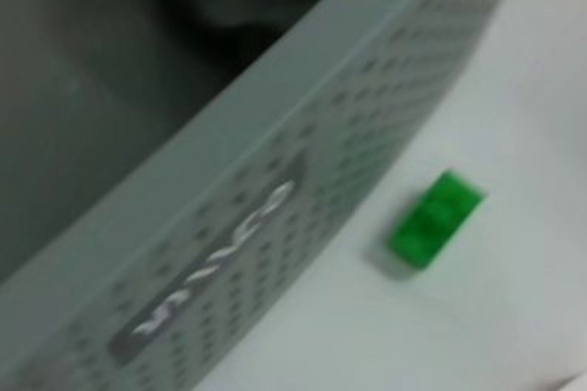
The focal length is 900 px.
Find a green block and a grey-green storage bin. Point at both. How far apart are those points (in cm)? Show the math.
Green block: at (436, 218), depth ≈ 29.8 cm
Grey-green storage bin: at (203, 289), depth ≈ 19.7 cm
Difference in the image plane ≈ 7.5 cm
Depth difference = 29.8 − 19.7 = 10.1 cm
Total distance = √(difference in the image plane² + depth difference²) = √(7.5² + 10.1²) = 12.6 cm
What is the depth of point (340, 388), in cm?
28.6
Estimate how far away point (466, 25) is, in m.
0.243
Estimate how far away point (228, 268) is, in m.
0.202
